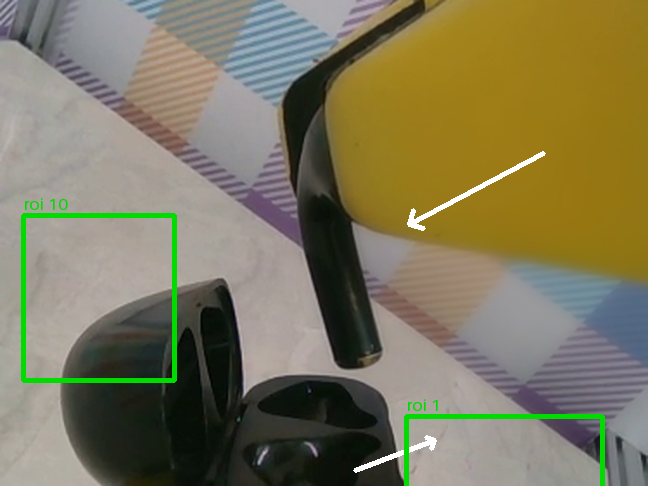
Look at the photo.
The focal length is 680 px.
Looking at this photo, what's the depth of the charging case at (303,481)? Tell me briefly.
73 millimeters or so.
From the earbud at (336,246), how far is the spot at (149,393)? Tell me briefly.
I'd say 28 millimeters.
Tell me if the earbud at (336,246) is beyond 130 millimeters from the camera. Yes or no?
no
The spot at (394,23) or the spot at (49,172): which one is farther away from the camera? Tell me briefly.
It's the spot at (49,172).
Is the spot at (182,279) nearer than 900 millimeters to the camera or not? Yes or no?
yes
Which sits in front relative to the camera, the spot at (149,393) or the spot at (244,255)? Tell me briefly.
The spot at (149,393) sits closer.
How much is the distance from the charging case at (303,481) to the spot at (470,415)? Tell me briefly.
~521 millimeters
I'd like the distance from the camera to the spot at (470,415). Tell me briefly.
About 564 millimeters.
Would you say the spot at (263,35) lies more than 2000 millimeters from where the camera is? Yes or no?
no
